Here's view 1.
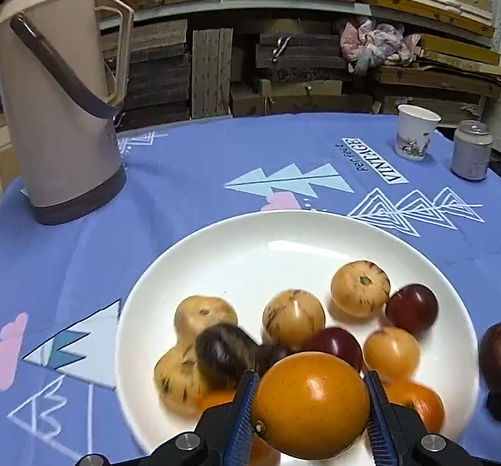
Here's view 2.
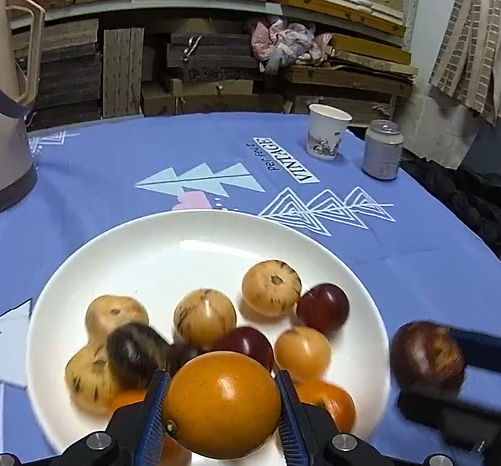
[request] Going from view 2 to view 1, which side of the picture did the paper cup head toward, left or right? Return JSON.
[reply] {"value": "right"}
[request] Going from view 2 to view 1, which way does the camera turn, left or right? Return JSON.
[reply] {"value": "left"}
